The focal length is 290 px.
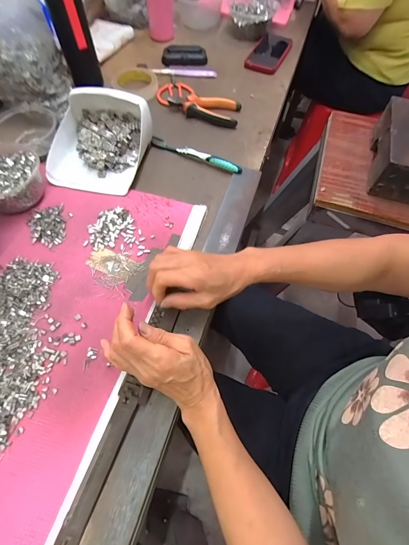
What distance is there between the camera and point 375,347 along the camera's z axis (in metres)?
0.515

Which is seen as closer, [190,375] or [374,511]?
[374,511]

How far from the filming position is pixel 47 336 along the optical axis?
14.46 inches

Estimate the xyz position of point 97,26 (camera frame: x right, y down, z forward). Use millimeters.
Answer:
(-270, -619, 718)

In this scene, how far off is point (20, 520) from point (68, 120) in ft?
1.896

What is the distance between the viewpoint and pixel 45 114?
542 millimetres

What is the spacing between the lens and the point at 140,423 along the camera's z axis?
1.101 ft

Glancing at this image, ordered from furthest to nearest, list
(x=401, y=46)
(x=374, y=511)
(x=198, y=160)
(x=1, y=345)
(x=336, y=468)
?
1. (x=401, y=46)
2. (x=198, y=160)
3. (x=1, y=345)
4. (x=336, y=468)
5. (x=374, y=511)

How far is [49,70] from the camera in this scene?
1.694 ft

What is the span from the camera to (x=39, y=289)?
394mm

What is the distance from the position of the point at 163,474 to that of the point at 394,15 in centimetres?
149.3

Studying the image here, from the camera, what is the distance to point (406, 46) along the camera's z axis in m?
0.844

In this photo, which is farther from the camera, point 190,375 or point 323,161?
point 323,161

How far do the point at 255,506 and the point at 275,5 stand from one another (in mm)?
1071

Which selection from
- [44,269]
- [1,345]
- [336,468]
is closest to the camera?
[336,468]

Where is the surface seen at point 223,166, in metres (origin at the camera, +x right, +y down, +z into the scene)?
(0.034, -0.193, 0.519)

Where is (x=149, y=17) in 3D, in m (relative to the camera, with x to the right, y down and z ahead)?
(-0.145, -0.673, 0.752)

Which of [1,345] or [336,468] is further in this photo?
[1,345]

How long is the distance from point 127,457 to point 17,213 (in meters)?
0.389

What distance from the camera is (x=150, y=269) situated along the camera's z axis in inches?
13.74

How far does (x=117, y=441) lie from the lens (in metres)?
0.312

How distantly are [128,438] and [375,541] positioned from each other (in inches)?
9.50

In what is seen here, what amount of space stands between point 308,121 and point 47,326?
130.4 cm
